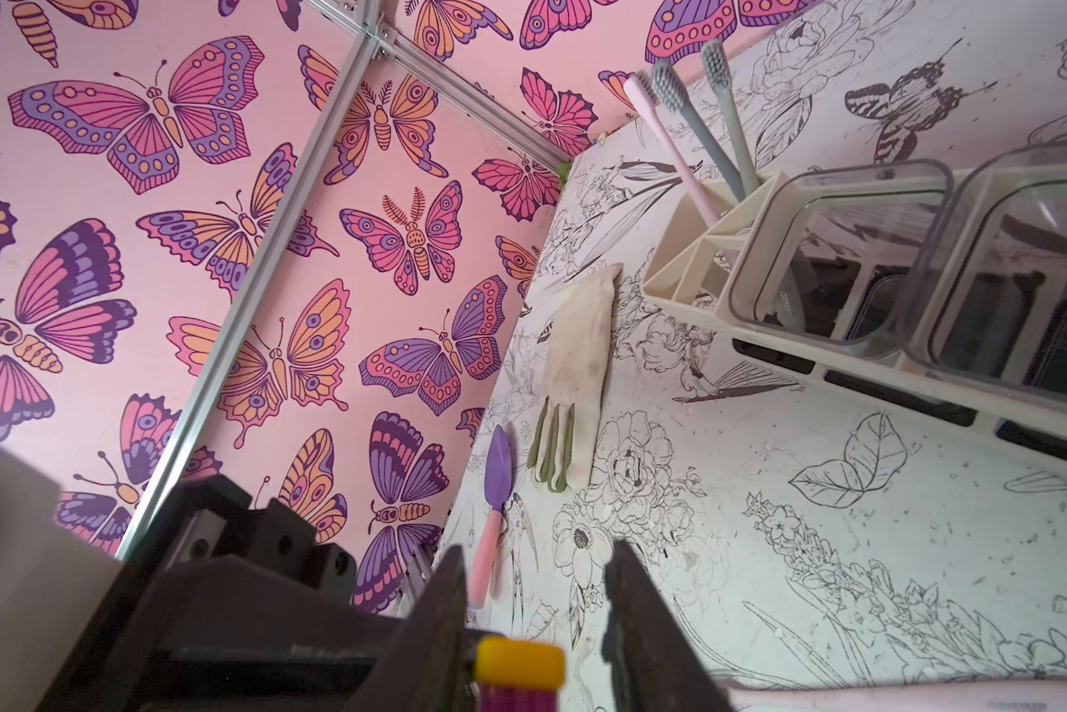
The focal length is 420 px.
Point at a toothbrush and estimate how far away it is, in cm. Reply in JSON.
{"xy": [669, 88], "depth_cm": 19.8}
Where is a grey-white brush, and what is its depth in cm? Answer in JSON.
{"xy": [719, 77], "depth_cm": 20.4}
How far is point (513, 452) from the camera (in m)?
0.580
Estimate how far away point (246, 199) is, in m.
0.629
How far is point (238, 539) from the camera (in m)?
0.136
